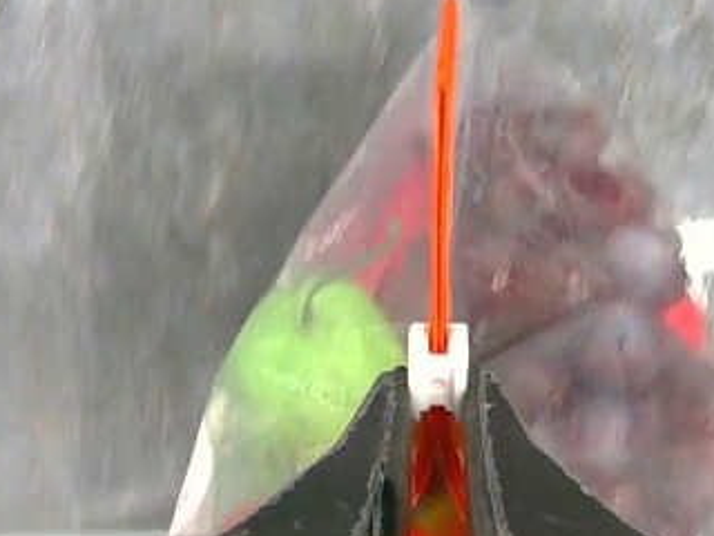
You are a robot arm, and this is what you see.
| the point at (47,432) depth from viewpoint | 39.3 cm. |
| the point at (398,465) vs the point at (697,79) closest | The point at (398,465). |
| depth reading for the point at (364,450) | 10.7 cm. |
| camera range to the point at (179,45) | 41.5 cm. |
